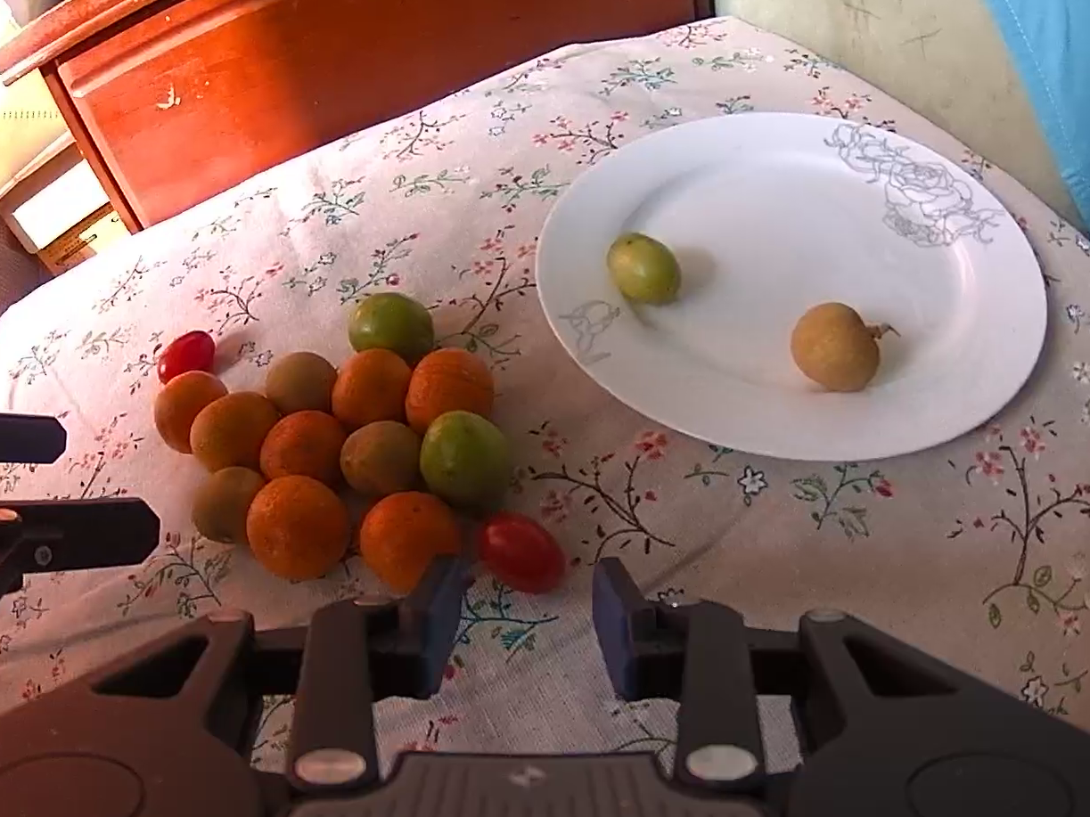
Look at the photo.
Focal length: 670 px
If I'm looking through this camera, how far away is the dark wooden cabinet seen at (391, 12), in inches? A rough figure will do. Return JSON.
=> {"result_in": 14}
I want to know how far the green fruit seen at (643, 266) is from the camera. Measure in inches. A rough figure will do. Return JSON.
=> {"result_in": 9}
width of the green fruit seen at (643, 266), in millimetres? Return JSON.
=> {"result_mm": 25}
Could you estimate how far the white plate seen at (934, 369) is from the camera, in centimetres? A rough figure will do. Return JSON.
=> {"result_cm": 19}
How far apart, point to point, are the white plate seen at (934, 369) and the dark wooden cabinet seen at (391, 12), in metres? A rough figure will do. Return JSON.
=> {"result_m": 0.36}
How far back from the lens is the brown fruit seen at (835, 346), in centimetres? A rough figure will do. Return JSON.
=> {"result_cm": 18}
